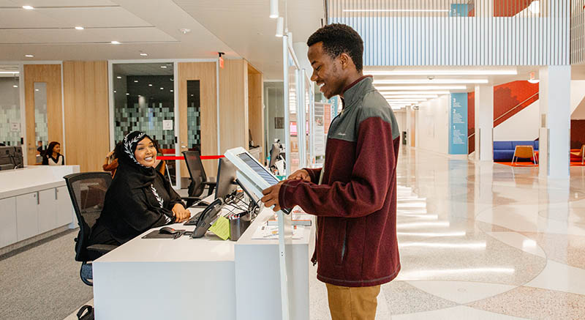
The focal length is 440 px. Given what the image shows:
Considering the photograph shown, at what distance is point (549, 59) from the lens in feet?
39.6

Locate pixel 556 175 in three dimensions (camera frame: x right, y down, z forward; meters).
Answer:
(7.15, 0.42, 11.92)

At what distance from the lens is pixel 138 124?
35.2ft

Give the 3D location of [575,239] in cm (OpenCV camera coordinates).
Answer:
(344, 97, 533)

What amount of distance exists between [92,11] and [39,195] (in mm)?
2811

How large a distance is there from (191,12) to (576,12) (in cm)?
1046

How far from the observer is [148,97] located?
1067cm

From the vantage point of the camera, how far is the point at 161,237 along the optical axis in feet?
9.28

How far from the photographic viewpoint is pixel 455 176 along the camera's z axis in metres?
12.5

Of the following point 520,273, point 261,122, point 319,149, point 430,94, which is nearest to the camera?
point 520,273

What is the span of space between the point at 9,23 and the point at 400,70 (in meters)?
10.1

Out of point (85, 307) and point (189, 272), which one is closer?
point (189, 272)

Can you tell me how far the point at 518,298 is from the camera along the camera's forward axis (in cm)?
349

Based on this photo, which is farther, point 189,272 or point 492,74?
point 492,74

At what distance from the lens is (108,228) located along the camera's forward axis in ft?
10.1

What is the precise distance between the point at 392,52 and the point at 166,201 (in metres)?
9.85

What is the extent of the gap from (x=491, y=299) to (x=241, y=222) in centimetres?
216

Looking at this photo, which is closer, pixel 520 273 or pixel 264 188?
pixel 264 188

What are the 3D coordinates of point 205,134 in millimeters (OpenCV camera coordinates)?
(-2119, -626, 10750)

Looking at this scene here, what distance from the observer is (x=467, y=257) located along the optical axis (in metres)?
4.68

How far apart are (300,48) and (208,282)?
7.95 metres

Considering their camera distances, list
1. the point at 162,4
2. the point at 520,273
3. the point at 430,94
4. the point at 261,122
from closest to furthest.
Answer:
the point at 520,273
the point at 162,4
the point at 261,122
the point at 430,94

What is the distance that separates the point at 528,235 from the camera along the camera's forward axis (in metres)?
5.57
